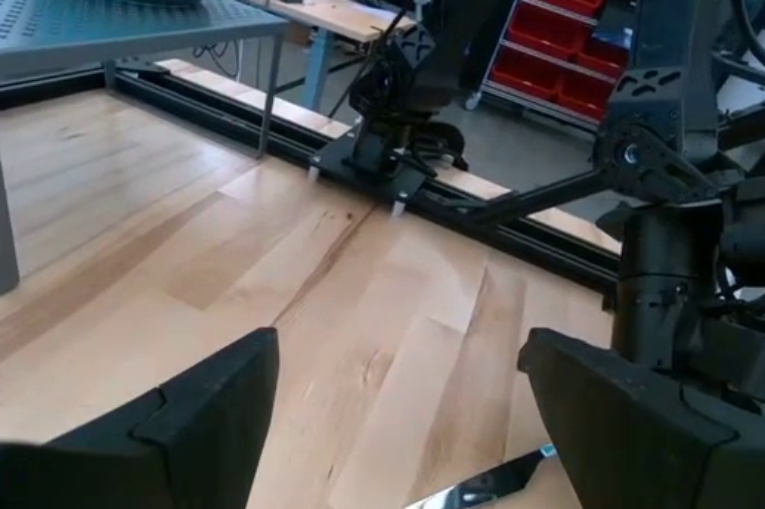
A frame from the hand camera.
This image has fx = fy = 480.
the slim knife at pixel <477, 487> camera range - 291 millimeters
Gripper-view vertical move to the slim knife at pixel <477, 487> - down
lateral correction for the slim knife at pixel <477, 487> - right: 60 millimeters
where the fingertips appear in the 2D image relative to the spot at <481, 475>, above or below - above
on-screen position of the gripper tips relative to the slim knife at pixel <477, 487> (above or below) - above
